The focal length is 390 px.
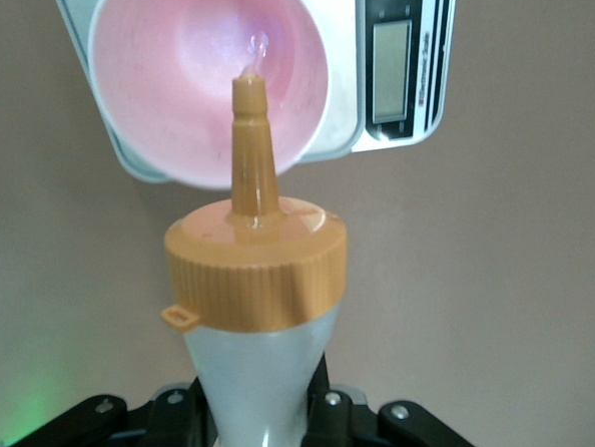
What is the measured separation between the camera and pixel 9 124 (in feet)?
0.80

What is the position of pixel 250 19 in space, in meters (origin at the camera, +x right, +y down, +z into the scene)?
(-0.023, -0.099, 0.189)

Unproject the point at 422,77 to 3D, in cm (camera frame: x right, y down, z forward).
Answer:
(7.4, -8.6, 23.0)

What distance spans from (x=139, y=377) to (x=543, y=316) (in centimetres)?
41.8

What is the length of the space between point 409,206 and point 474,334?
0.607ft

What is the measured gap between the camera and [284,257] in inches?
3.67

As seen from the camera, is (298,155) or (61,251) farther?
(61,251)

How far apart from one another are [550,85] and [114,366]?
0.44 metres

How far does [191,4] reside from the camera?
0.18 metres

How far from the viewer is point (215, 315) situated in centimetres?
9.5

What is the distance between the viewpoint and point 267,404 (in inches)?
4.24

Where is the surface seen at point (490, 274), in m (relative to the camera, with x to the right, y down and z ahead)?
(0.176, 0.046, 0.353)

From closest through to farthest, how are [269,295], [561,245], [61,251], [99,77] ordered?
[269,295] < [99,77] < [61,251] < [561,245]

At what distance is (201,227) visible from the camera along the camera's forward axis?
10.7cm

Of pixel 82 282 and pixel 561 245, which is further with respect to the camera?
pixel 561 245

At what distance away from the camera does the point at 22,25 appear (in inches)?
8.42

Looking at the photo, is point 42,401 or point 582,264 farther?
point 42,401

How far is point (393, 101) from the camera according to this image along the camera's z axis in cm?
23.6

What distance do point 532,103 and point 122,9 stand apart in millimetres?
262

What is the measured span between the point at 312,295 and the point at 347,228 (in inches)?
8.54

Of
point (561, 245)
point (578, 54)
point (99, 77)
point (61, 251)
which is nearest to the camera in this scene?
point (99, 77)

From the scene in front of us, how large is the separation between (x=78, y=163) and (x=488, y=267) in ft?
1.12

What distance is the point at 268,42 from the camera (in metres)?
0.19
